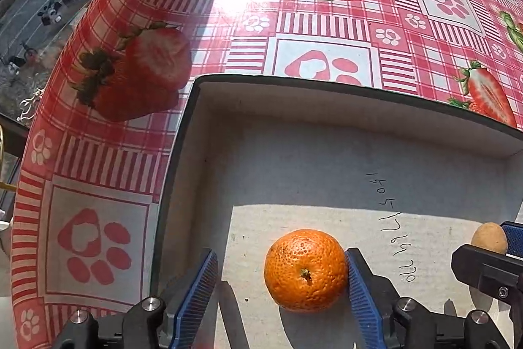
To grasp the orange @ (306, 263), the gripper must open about 3.3 cm.
